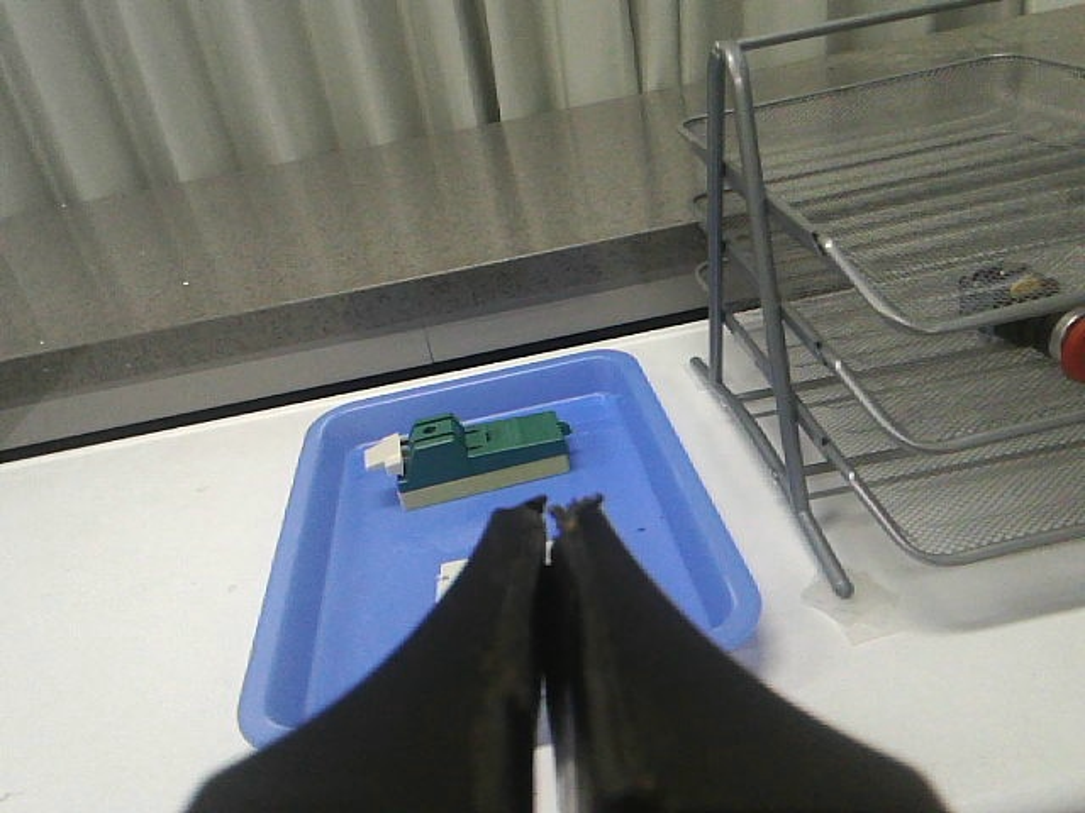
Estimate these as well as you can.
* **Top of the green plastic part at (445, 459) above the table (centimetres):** 4.8
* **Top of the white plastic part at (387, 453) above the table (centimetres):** 4.3
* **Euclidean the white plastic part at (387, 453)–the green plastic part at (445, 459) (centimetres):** 4.1
